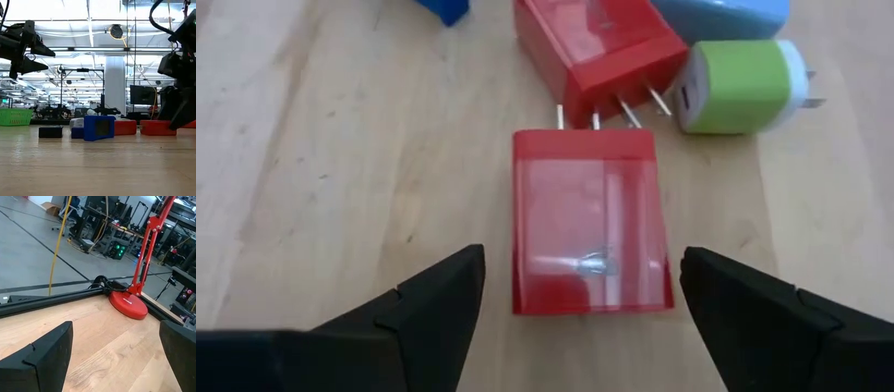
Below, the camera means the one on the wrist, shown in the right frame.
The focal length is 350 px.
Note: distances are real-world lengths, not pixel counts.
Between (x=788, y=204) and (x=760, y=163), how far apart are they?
0.061 ft

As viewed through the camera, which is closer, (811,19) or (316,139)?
(316,139)

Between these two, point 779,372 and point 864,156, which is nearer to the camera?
point 779,372

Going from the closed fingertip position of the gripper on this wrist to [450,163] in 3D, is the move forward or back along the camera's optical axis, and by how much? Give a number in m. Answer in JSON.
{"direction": "forward", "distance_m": 0.024}

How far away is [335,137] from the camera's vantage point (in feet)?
0.441

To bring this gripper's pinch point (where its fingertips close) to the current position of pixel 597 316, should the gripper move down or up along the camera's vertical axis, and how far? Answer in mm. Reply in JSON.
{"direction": "down", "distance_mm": 21}

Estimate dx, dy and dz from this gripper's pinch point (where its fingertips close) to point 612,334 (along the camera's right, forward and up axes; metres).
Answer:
(0.011, 0.006, -0.026)

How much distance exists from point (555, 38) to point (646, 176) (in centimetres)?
5.9

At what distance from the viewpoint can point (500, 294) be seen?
118 millimetres

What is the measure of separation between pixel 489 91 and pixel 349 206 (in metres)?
0.069

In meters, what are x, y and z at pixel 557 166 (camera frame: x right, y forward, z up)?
(0.003, 0.100, 0.009)

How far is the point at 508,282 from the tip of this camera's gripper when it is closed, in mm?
27

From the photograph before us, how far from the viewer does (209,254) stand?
4.61 inches

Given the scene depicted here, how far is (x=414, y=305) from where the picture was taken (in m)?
0.066

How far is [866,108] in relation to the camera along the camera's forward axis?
15.2 centimetres

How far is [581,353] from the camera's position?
0.370ft

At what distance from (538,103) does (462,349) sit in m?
0.097

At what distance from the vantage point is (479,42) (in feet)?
0.505

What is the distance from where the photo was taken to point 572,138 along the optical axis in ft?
0.336

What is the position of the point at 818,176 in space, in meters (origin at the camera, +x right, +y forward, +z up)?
(0.109, 0.140, 0.009)

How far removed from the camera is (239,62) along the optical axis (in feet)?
0.471

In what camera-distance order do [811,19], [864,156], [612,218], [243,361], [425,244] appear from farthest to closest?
[811,19] > [864,156] > [425,244] > [612,218] > [243,361]

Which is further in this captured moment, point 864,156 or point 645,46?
point 864,156

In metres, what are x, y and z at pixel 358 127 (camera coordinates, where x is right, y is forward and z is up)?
(-0.074, 0.136, 0.028)

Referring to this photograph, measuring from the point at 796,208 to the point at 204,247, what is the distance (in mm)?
212

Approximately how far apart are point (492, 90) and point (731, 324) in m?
0.117

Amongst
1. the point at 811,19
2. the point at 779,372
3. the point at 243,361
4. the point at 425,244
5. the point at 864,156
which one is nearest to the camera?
the point at 243,361
